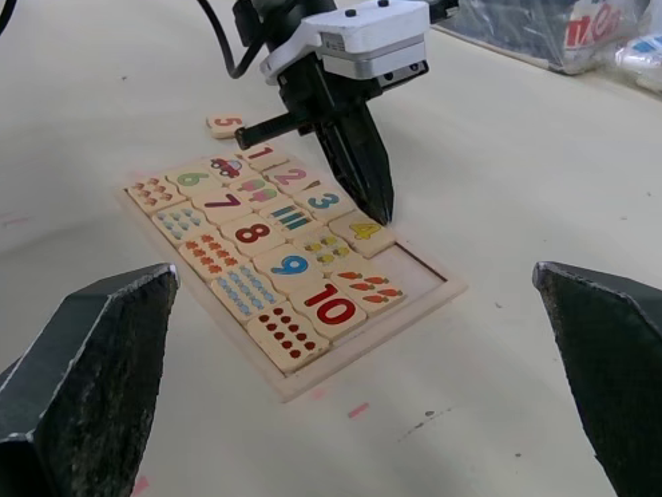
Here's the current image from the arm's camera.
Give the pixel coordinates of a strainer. I can't spot any strainer.
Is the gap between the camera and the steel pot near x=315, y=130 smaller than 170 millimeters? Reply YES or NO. I can't find the steel pot in this picture.
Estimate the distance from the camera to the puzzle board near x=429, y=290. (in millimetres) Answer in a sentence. Seen from the camera, the puzzle board near x=429, y=290 lies at a depth of 291 millimeters.
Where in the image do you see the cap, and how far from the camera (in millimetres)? This photo doesn't show any cap.
